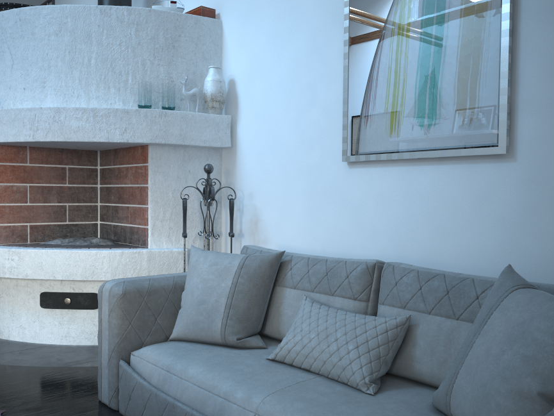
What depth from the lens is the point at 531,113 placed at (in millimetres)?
2474

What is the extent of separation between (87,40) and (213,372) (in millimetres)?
2602

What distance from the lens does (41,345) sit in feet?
12.5

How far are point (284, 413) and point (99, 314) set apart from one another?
127 centimetres

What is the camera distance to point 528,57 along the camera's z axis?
2485 mm

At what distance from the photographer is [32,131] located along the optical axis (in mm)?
3714

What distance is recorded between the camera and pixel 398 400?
1919 mm

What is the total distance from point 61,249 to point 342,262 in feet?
7.19

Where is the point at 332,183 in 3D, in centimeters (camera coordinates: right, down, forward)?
(32, -14, 336)

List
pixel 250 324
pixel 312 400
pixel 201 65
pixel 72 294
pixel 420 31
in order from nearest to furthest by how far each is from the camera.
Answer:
pixel 312 400 → pixel 250 324 → pixel 420 31 → pixel 72 294 → pixel 201 65

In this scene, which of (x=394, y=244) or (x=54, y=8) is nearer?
(x=394, y=244)

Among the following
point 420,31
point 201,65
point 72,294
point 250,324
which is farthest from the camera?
point 201,65

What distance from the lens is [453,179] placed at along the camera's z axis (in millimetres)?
2758

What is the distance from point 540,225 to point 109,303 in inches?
77.6

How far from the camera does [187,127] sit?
386 cm

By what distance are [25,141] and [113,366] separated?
183 cm

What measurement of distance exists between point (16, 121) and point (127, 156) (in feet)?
2.50

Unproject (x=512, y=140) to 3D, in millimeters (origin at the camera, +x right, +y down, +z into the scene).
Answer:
(1039, -300, 2539)

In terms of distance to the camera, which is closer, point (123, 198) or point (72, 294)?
point (72, 294)

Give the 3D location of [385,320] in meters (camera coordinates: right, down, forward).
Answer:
(0.40, 0.42, 2.12)

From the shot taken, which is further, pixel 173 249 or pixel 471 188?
pixel 173 249

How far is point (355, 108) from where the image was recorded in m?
3.17

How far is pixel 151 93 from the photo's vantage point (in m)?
3.80
